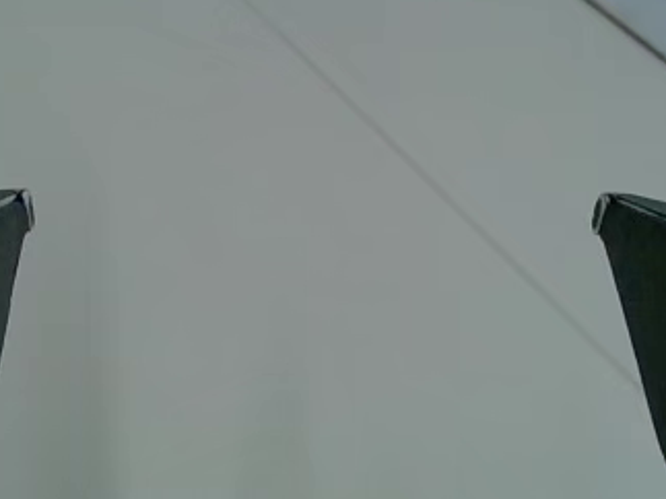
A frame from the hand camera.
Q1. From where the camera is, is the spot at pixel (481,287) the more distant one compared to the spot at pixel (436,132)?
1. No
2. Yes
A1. 1

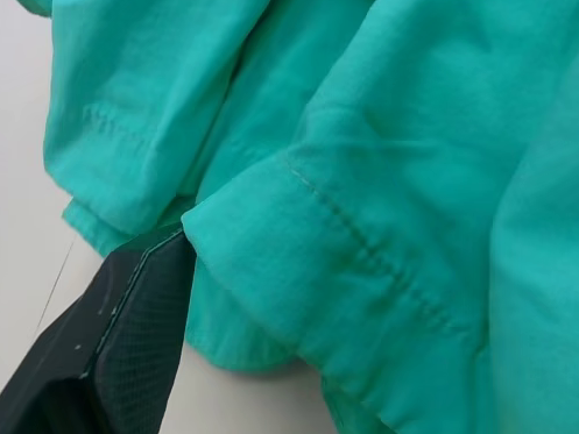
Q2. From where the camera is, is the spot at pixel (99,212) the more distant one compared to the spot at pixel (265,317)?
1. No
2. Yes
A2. 2

